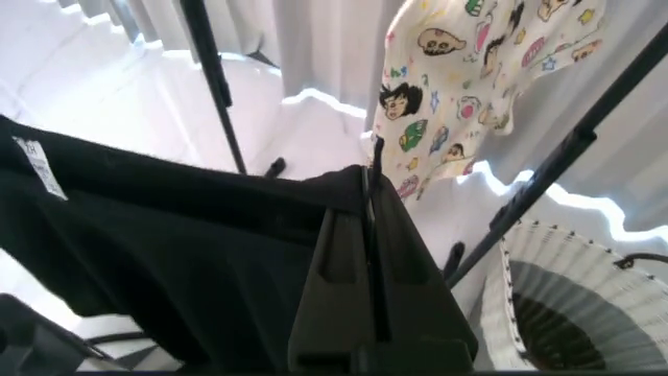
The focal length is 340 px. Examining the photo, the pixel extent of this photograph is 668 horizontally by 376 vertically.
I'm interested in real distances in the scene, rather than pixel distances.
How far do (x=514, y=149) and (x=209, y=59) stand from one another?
103.0 cm

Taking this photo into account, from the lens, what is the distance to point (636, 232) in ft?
3.818

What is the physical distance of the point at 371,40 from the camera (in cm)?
121.3

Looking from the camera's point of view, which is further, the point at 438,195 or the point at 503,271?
the point at 438,195

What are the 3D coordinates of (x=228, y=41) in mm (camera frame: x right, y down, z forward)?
(-490, -689, 1590)

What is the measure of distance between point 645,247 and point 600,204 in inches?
7.83

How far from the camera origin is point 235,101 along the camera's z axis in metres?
1.474

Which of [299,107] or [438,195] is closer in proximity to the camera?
[438,195]

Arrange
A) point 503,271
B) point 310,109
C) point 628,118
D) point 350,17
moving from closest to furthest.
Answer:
1. point 503,271
2. point 628,118
3. point 350,17
4. point 310,109

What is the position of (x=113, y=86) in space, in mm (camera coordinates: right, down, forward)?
(-971, -448, 1488)

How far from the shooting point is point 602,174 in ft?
3.618

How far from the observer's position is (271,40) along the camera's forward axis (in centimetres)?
151.7

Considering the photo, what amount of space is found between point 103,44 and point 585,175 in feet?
7.039

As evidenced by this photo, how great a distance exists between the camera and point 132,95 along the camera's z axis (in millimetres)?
1462

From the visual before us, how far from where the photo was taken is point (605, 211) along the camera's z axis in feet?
3.878

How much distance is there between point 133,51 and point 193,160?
2.527 ft

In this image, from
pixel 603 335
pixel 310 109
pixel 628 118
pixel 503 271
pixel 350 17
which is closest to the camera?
pixel 503 271

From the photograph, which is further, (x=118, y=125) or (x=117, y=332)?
(x=118, y=125)

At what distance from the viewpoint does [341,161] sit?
1.321m

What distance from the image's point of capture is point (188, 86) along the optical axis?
1511mm

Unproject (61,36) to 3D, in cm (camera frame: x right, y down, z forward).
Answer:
(-134.6, -75.0, 165.9)

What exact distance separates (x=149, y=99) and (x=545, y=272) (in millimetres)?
1566

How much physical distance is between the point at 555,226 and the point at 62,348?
2.955 ft
